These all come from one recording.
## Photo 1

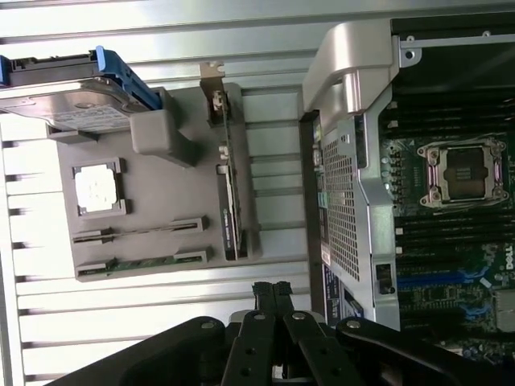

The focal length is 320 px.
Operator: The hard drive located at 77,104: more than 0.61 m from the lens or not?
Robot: No.
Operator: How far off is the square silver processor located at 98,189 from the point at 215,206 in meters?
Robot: Approximately 0.129 m.
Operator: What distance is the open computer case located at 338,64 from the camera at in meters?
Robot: Approximately 0.205 m.
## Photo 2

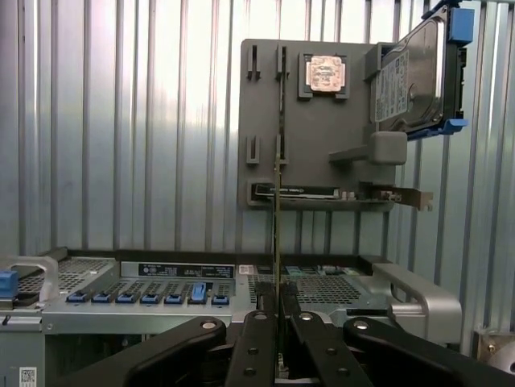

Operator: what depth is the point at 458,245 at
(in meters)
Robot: Approximately 0.438 m.
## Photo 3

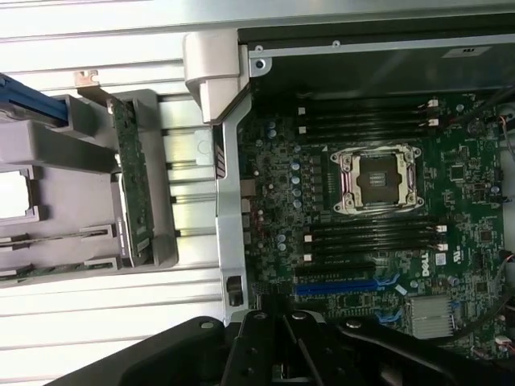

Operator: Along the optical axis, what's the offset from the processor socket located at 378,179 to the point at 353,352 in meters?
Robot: Approximately -0.251 m.
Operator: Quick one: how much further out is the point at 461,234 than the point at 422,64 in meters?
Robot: Approximately 0.093 m.
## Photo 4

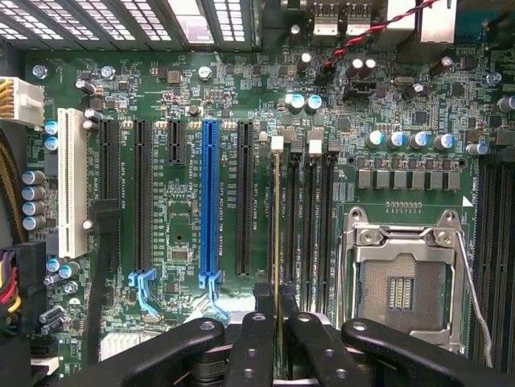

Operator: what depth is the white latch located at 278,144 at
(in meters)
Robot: Approximately 0.170 m.
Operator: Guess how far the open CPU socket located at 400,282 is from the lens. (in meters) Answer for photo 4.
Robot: Approximately 0.189 m.
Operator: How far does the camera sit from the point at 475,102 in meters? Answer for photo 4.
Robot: Approximately 0.186 m.
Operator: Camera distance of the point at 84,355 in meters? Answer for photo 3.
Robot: Approximately 0.373 m.
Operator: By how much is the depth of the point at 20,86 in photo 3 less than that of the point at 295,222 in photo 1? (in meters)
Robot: 0.112 m.
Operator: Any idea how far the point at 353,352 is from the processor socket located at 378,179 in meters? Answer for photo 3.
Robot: Approximately 0.280 m.
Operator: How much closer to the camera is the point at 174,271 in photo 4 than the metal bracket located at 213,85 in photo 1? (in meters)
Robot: 0.069 m.
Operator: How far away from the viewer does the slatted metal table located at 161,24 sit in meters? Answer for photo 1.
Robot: Approximately 0.366 m.
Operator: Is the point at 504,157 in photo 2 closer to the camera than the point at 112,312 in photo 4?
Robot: No.
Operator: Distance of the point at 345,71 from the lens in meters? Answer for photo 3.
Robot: Approximately 0.258 m.
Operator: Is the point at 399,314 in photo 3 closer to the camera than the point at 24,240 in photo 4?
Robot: No.
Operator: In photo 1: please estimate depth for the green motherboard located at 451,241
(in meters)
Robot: Approximately 0.353 m.
